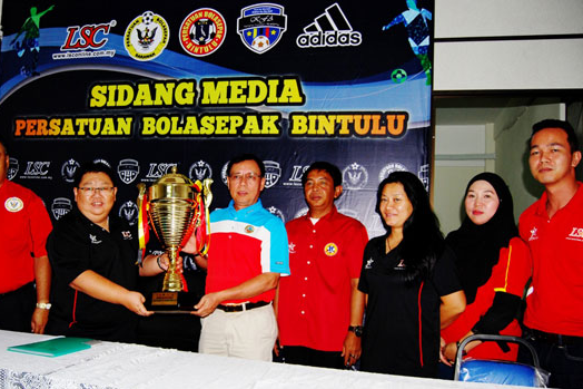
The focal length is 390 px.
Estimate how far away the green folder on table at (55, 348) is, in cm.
138.6
